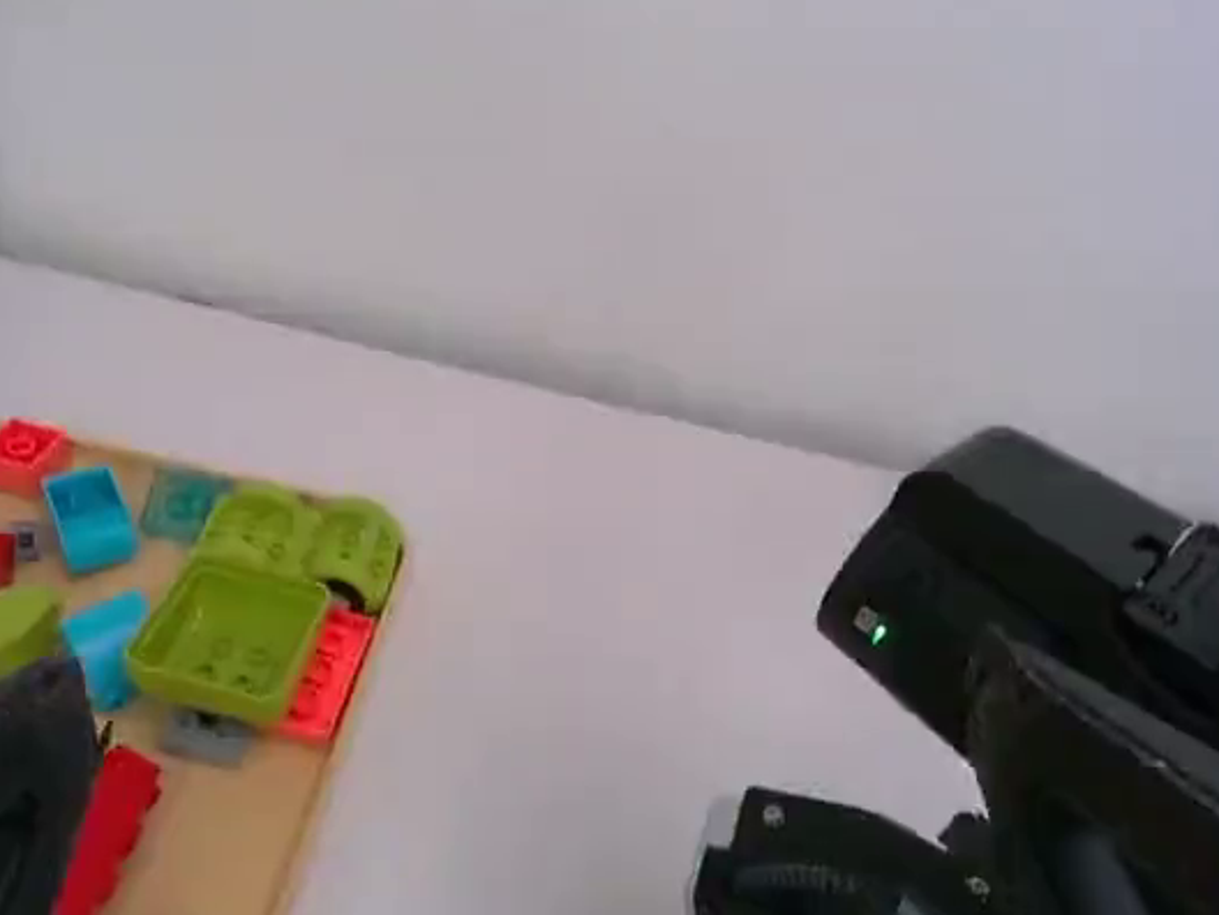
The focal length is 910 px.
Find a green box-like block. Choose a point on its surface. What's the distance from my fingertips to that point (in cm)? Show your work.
Where the fingertips would meet: pixel (534, 696), depth: about 9.5 cm
Green box-like block: pixel (225, 648), depth: about 38.1 cm
Ahead = object depth - fingertip depth = 38.1 - 9.5 = 28.6 cm
Right of the fingertips: about -13.0 cm
Down from the fingertips: about 8.4 cm
Distance = sqrt(ahead^2 + right^2 + down^2) = sqrt(28.6^2 + (-13.0)^2 + 8.4^2) = 32.5 cm
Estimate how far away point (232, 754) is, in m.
0.360
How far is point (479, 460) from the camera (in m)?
0.552
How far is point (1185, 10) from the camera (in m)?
0.472
